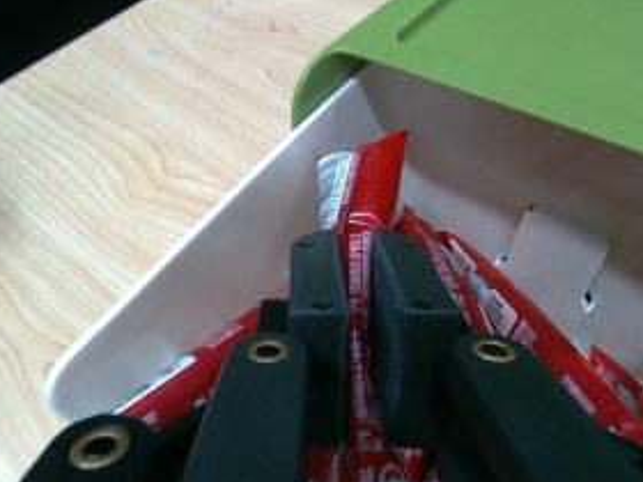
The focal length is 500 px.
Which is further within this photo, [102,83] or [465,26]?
[102,83]

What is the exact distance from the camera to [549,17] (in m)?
0.138

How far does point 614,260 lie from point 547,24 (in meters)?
0.071

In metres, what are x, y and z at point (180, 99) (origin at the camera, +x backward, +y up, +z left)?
(-0.347, 0.099, 0.099)

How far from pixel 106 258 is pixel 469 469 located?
0.804 ft

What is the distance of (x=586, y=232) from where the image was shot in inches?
5.90

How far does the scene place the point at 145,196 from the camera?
29.1 cm

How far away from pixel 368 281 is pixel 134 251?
203mm

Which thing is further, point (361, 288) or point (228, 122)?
point (228, 122)

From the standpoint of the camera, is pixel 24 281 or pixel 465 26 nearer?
pixel 465 26

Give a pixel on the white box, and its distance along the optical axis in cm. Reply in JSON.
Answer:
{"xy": [196, 276], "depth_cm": 12.3}

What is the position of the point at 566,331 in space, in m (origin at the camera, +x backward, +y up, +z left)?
(-0.188, -0.034, -0.091)

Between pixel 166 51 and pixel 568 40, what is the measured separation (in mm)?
332

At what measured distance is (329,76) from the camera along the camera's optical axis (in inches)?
5.38

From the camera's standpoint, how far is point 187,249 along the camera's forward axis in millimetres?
117

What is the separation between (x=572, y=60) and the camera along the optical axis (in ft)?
0.412

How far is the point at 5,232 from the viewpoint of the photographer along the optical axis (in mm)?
287

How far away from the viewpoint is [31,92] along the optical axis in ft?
1.228
